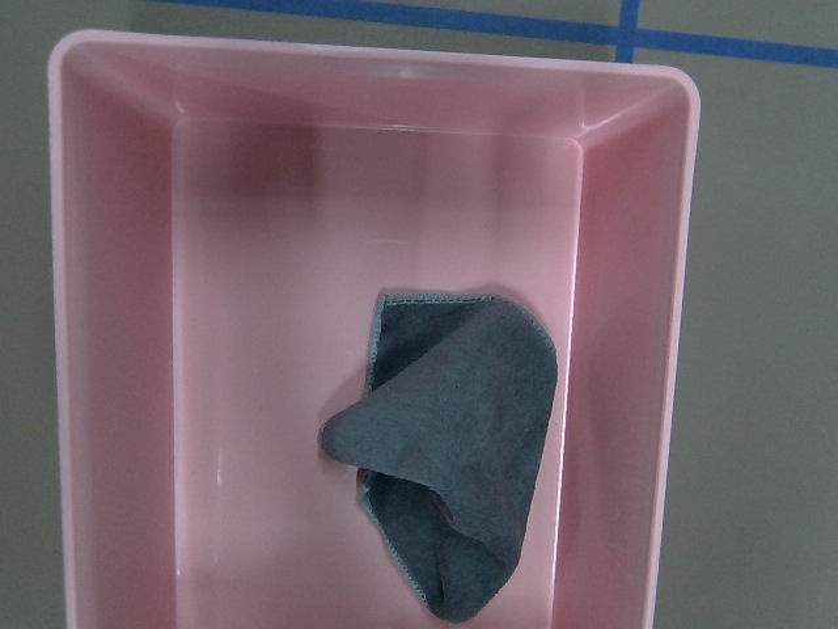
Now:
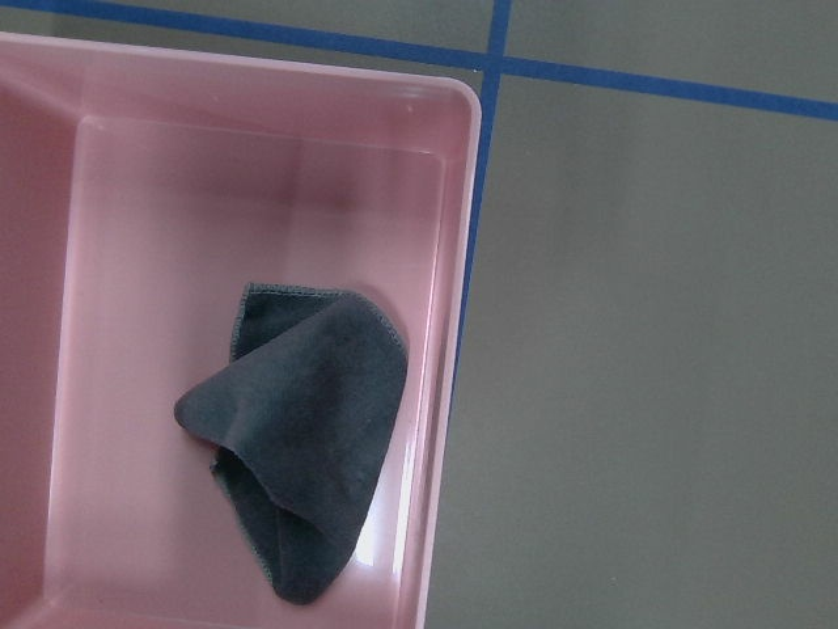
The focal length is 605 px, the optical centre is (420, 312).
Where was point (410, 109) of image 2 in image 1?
[589, 96]
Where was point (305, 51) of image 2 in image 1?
[424, 32]
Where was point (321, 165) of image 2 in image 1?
[450, 159]
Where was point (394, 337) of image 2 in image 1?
[546, 340]
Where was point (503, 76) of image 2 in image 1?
[638, 50]
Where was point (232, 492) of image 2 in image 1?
[378, 517]
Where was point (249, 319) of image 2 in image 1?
[386, 332]
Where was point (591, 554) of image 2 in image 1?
[739, 535]
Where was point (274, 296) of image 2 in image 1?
[410, 306]
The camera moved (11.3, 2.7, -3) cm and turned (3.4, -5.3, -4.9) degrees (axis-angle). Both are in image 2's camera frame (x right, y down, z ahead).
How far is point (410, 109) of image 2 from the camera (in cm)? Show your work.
In image 1: (589, 96)
Lens distortion: small
Without the rotation = (589, 96) rotated by (-3.4, 5.3, 4.9) degrees = (664, 147)
Parallax in x = 664 − 410 = 254 px
Pixels from centre = 664 − 420 = 244 px
Depth = (focal length × move right − pixels from centre × move ahead) / parallax = (605 × 11.3 − 244 × (-3)) / 254 = (6836.5 − (-732)) / 254 = 7568.5 / 254 = 29.8 cm
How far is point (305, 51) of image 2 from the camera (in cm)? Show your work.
In image 1: (424, 32)
Lens distortion: small
Without the rotation = (424, 32) rotated by (-3.4, 5.3, 4.9) degrees = (501, 76)
Parallax in x = 501 − 305 = 196 px
Pixels from centre = 501 − 420 = 81 px
Depth = (focal length × move right − pixels from centre × move ahead) / parallax = (605 × 11.3 − 81 × (-3)) / 196 = (6836.5 − (-243)) / 196 = 7079.5 / 196 = 36.1 cm
